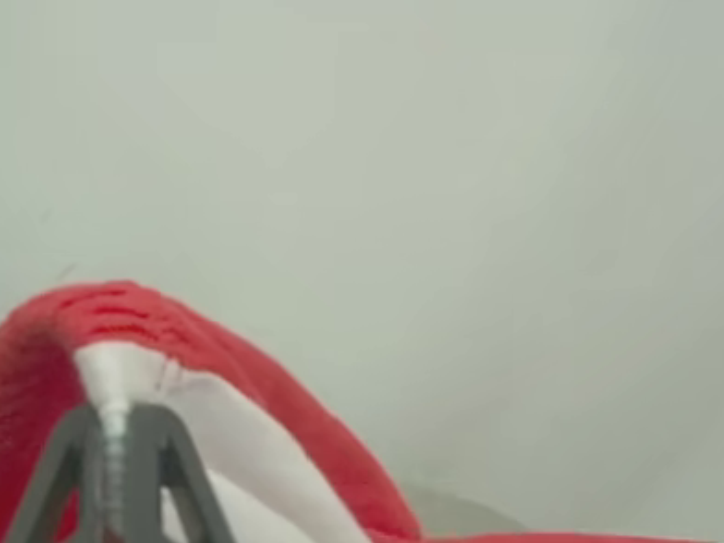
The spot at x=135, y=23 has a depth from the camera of 54 centimeters.
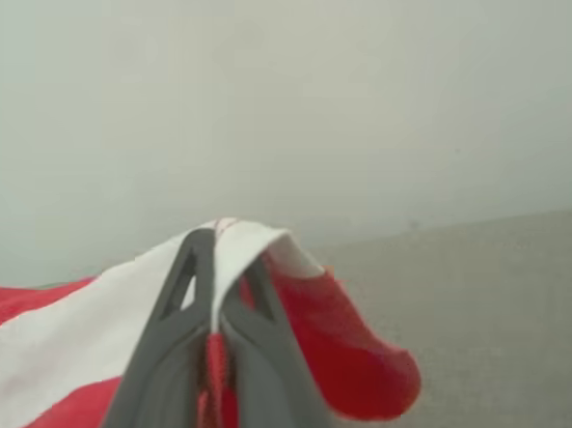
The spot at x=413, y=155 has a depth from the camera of 54 centimeters.
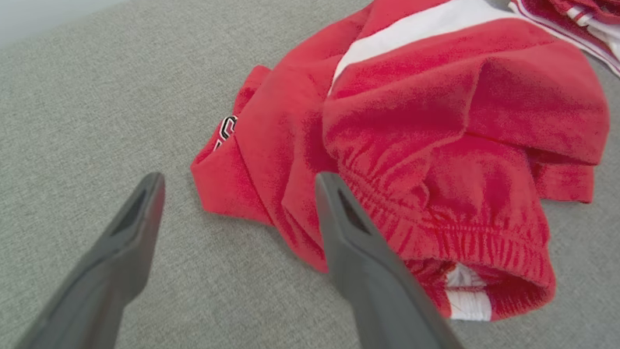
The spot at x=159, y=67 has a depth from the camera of 24 centimeters.
